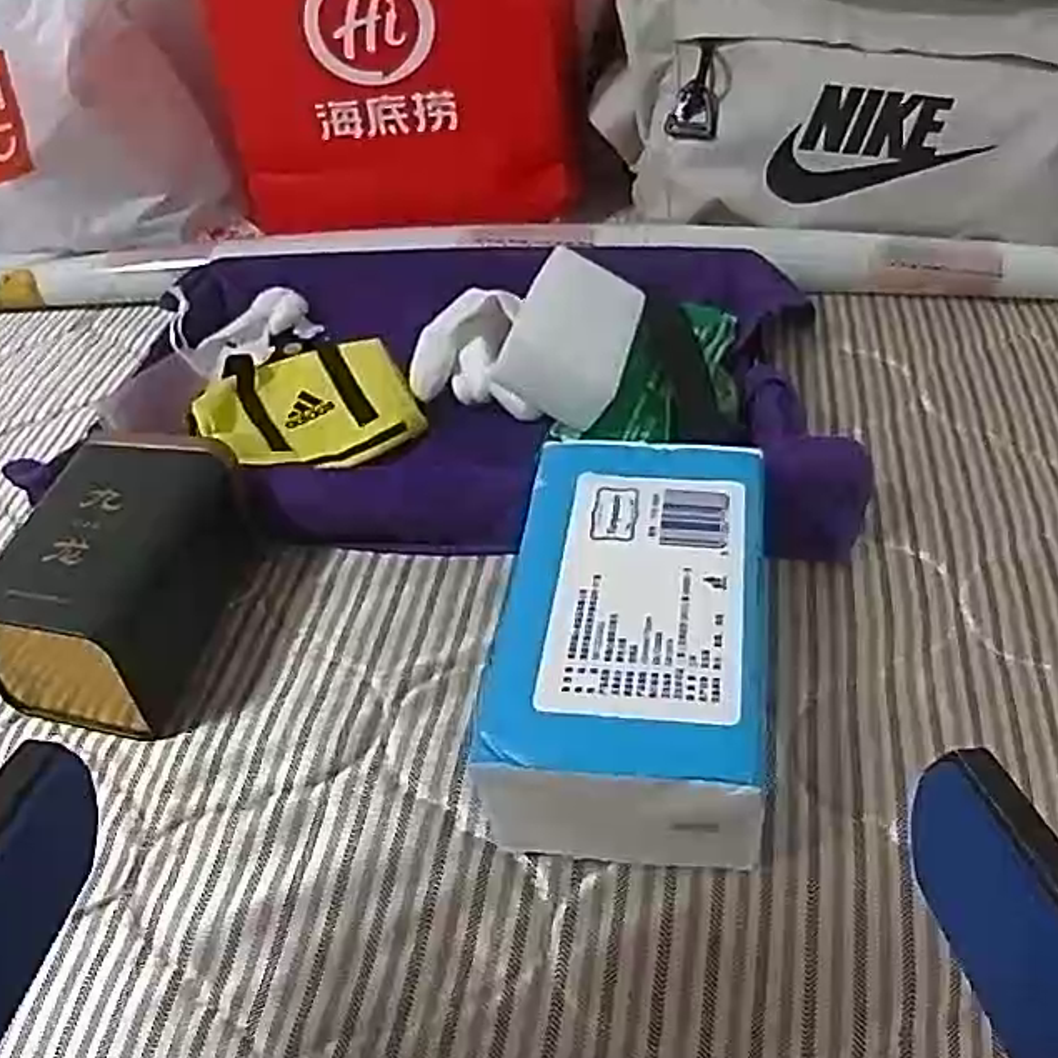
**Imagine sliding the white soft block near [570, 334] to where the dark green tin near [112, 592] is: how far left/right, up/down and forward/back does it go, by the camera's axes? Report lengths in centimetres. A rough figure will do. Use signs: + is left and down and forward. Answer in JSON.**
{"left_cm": 18, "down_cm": 11, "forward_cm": -9}

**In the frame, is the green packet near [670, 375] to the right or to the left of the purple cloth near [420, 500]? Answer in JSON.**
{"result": "right"}

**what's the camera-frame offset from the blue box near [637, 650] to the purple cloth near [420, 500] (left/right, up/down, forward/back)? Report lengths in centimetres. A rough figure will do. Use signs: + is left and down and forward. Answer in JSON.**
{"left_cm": 8, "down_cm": -4, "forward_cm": 12}

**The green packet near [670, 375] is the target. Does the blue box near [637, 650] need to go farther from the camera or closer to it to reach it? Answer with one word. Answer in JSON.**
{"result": "farther"}

